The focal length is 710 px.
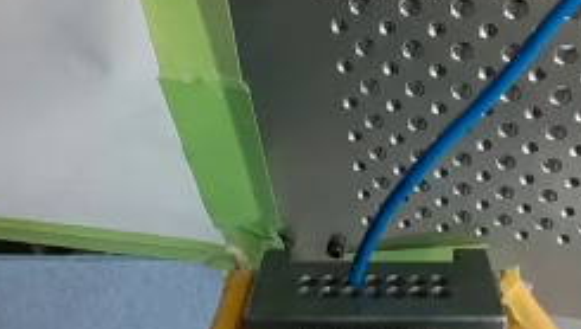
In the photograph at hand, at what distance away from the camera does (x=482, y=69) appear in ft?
0.99

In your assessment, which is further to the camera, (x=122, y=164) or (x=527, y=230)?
(x=122, y=164)

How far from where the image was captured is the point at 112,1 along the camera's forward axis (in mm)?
331

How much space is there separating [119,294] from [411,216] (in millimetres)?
238

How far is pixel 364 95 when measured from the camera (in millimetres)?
327

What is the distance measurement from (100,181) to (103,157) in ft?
0.08

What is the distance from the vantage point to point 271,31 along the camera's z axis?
31.7cm

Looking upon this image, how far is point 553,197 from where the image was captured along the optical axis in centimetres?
34.2

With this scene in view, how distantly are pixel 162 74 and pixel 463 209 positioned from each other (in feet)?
0.54

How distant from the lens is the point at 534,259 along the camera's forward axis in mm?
375

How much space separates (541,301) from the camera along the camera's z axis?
40.1cm

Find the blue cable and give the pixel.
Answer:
[496,93]

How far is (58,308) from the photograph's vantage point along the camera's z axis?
0.53 meters

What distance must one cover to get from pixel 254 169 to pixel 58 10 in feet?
0.40

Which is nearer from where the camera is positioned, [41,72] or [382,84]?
[382,84]

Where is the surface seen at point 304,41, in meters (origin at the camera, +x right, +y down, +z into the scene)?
(0.006, -0.054, 0.316)

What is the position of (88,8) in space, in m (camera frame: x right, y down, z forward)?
(-0.090, -0.070, 0.338)

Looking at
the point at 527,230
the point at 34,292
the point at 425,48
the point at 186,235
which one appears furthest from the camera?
the point at 34,292
